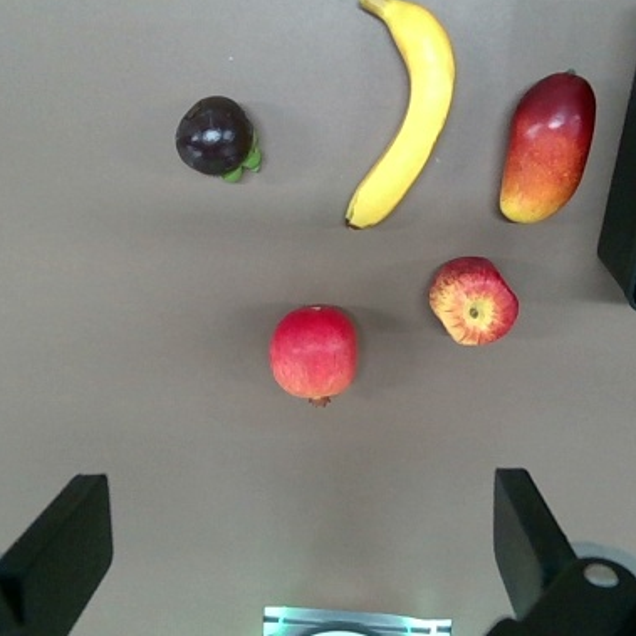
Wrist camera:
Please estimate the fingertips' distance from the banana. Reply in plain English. The gap is 39.9 cm.
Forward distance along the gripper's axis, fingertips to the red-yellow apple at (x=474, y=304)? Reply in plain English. That'd be 35.2 cm.
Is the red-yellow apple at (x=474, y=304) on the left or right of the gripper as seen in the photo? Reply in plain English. I'd say right.
